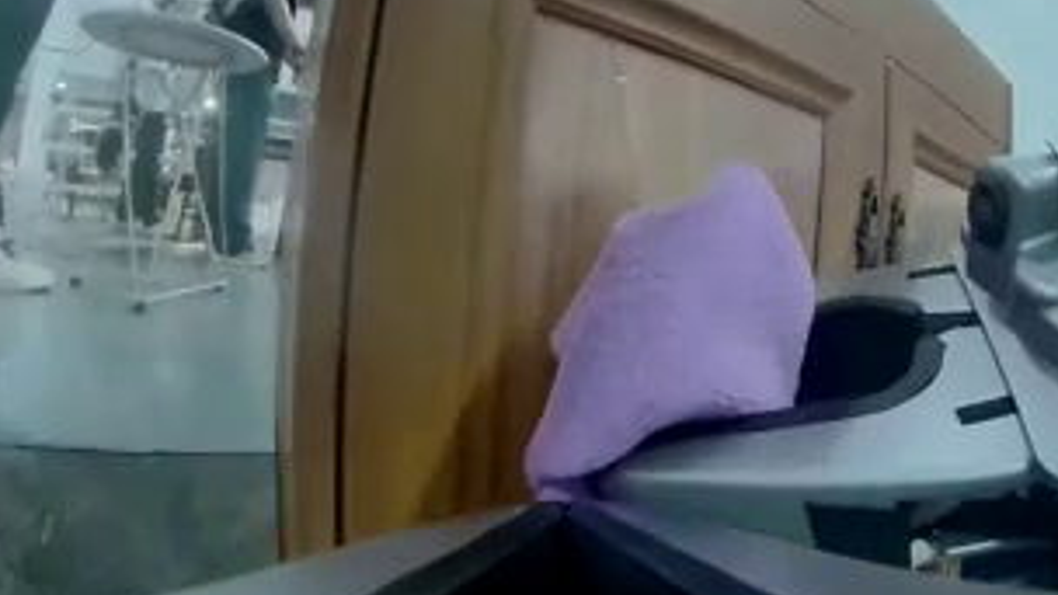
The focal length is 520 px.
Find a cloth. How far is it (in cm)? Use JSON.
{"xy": [666, 339], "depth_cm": 12.3}
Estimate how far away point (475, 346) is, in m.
0.162
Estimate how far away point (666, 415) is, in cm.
11.8
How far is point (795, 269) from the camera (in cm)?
13.6
